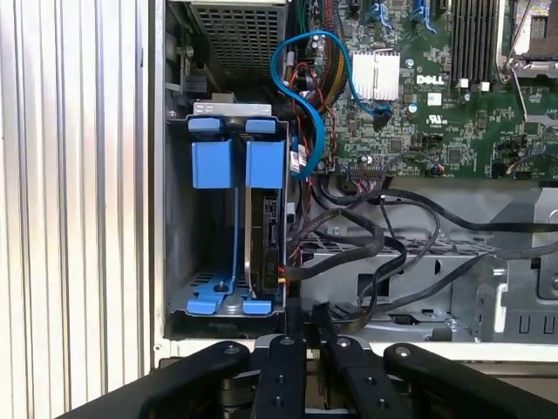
Point (521, 236) sits 26.6 cm from the camera.
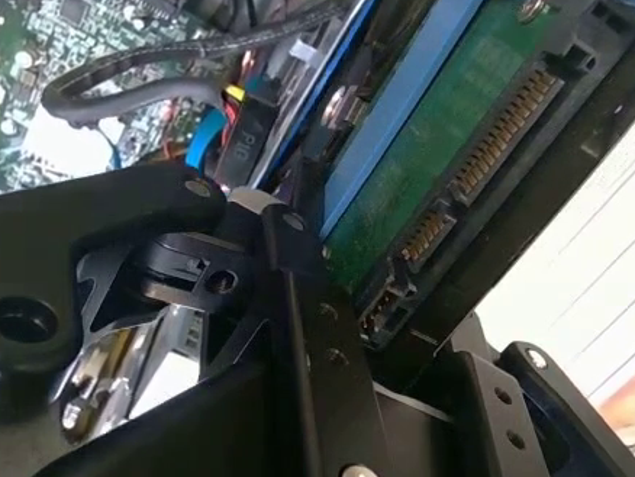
Point (110, 267) sits 9.7 cm from the camera.
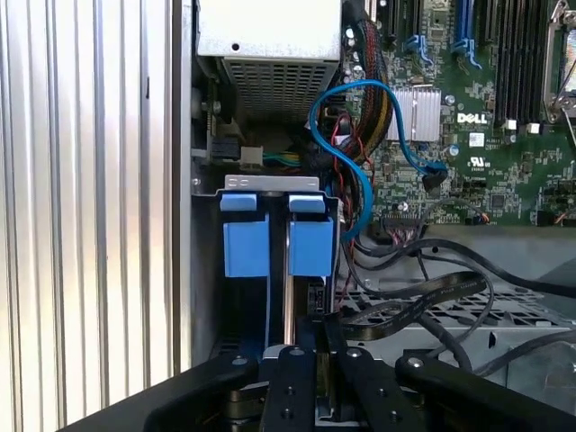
Point (404, 209) sits 30.7 cm from the camera.
